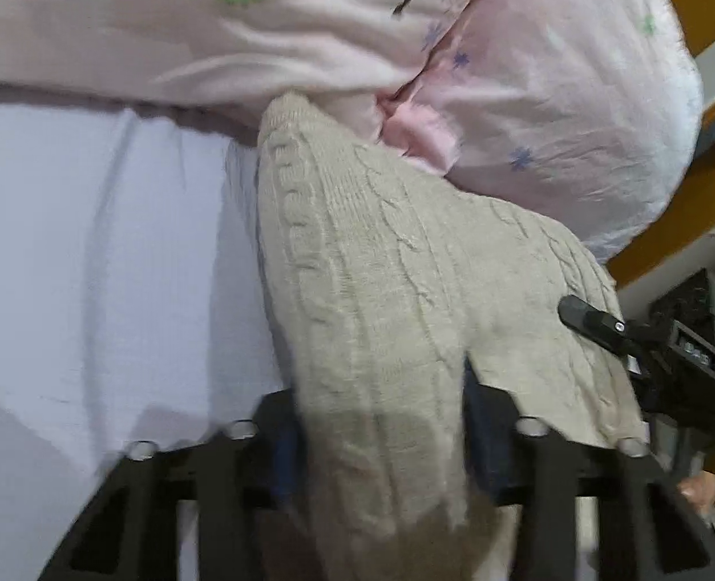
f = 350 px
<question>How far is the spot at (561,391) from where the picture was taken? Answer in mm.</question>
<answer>134</answer>
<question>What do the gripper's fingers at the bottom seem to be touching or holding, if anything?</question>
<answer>They are around a fold of the beige knit fabric and seem to be touching it, though a firm grip isn't clear.</answer>
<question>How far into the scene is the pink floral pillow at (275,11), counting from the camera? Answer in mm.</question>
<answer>133</answer>
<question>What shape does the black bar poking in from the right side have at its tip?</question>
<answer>It has a rounded tip, like the end of a short rod.</answer>
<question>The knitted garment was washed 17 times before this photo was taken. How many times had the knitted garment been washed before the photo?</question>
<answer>It had been washed 17 times.</answer>
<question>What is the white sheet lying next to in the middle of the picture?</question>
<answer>The white sheet is next to a beige knitted garment.</answer>
